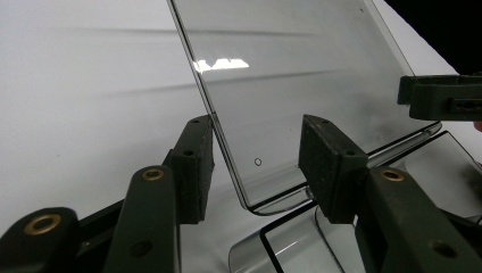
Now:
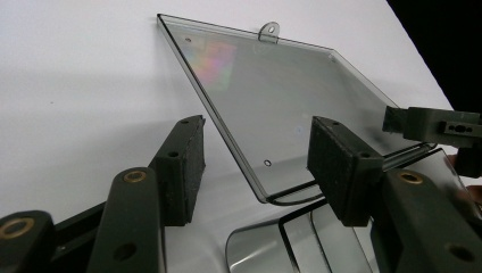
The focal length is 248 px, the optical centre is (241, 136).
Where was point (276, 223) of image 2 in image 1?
[259, 233]
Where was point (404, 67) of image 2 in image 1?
[404, 56]
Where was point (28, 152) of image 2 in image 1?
[43, 200]
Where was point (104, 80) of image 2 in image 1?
[102, 126]
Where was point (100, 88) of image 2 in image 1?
[99, 133]
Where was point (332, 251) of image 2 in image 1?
[344, 254]
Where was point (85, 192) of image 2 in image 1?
hidden
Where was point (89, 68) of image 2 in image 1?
[88, 118]
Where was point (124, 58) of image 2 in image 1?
[118, 103]
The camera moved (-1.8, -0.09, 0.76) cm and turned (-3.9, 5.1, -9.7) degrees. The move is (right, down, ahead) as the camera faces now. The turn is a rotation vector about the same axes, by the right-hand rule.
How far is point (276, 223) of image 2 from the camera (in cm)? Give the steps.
Match in image 1: (259, 233)
Lens distortion: small
Without the rotation = (259, 233) rotated by (3.9, -5.1, 9.7) degrees = (222, 214)
Shift in x = 222 - 276 = -54 px
Pixels from centre = 222 - 241 = -19 px
Depth = (focal length * move right - pixels from centre * move ahead) / shift = (248 * (-1.8) - (-19) * 0.76) / (-54) = (-446.4 - (-14.44)) / (-54) = -431.96 / (-54) = 8.0 cm
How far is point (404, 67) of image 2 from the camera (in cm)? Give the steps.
Match in image 1: (404, 56)
Lens distortion: small
Without the rotation = (404, 56) rotated by (3.9, -5.1, 9.7) degrees = (389, 68)
Shift in x = 389 - 404 = -15 px
Pixels from centre = 389 - 241 = 148 px
Depth = (focal length * move right - pixels from centre * move ahead) / shift = (248 * (-1.8) - 148 * 0.76) / (-15) = (-446.4 - 112.48) / (-15) = -558.88 / (-15) = 37.3 cm
